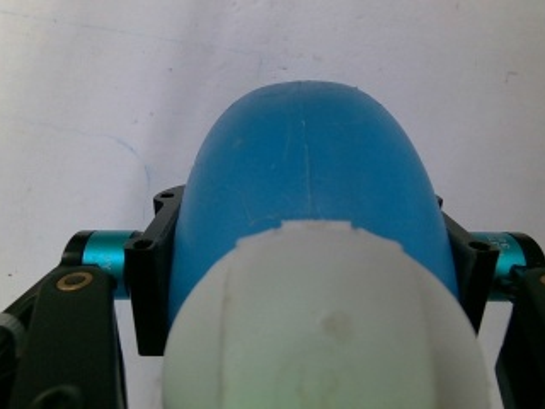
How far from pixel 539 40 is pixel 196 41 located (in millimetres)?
213

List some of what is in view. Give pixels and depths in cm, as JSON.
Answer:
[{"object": "white cap", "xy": [326, 324], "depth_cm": 5.8}]

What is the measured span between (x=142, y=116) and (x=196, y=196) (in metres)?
0.169

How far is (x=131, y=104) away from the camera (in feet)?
0.788

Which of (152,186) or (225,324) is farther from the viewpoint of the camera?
(152,186)

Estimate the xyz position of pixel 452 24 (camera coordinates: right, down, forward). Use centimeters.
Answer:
(11.2, -11.2, 23.3)

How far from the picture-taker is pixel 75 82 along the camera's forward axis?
9.60 inches

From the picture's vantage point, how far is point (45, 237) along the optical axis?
236 mm

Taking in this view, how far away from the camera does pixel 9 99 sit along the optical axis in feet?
0.806

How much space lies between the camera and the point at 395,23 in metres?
0.235

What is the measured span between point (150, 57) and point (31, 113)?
9.0 centimetres

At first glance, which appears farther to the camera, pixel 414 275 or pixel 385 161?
pixel 385 161

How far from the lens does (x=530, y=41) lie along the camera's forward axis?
229 mm

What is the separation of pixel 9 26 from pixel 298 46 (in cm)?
20.3

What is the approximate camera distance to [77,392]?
0.180ft

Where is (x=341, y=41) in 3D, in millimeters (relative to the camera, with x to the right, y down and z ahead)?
(43, -103, 236)

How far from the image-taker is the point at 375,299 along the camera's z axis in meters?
0.062

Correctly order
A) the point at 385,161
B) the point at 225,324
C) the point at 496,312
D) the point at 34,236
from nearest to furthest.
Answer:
1. the point at 225,324
2. the point at 385,161
3. the point at 496,312
4. the point at 34,236
